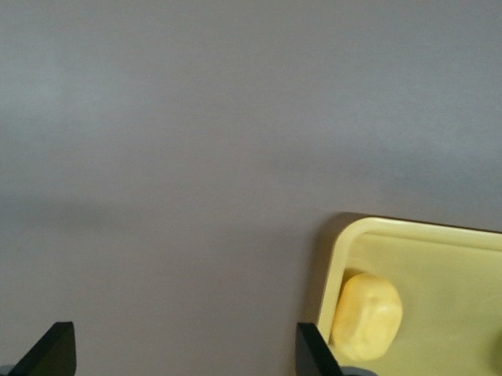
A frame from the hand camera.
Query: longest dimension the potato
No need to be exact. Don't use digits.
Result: nine centimetres
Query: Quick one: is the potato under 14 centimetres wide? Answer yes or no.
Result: yes
